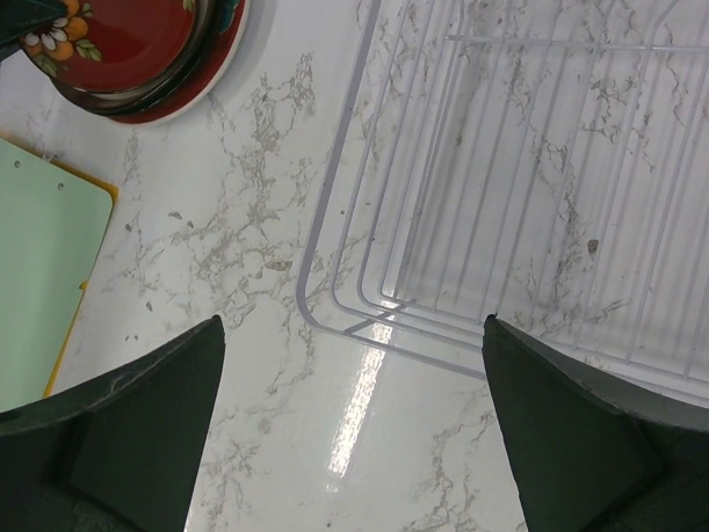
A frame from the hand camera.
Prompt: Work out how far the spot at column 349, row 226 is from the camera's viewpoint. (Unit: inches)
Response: 14.4 inches

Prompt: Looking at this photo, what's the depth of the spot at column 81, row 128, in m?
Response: 0.498 meters

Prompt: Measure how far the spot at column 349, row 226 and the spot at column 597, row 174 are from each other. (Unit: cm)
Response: 18.1 centimeters

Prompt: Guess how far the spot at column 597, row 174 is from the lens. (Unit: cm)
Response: 30.1 centimeters

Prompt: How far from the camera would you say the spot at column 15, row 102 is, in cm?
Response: 54.7 centimeters

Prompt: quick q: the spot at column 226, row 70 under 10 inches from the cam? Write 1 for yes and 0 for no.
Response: 0

